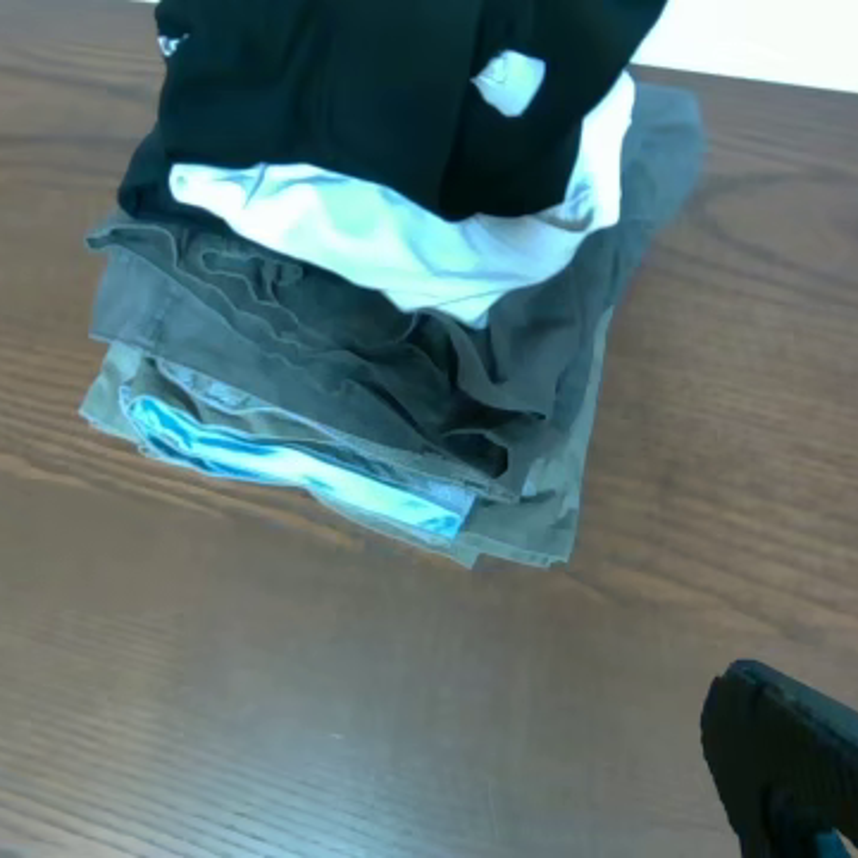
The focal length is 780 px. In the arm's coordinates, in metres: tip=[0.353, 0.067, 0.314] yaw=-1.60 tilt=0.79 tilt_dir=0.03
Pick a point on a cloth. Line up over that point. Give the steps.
Cloth: pixel (313, 213)
Going straight down, the gripper lands at: (370, 699)
Gap right in the image ≈ -0.025 m
Gap up in the image ≈ 0.218 m
Image right, in the arm's axes = (cos(yaw), sin(yaw)) = (cos(-1.60), sin(-1.60)) = (-0.029, -1.000)
Image up, in the arm's axes = (-sin(yaw), cos(yaw)) = (1.000, -0.029)
Move = gap right × image right + gap up × image up = -0.025 × (-0.029, -1.000) + 0.218 × (1.000, -0.029) = (0.219, 0.019) m
Target = tip + move = (0.353, 0.067) + (0.219, 0.019) = (0.572, 0.086) m
Length of the move = √(0.219² + 0.019²) = 0.220 m
Lined up to begin with (within 0.02 m)? 0.220 ≥ 0.02, so no
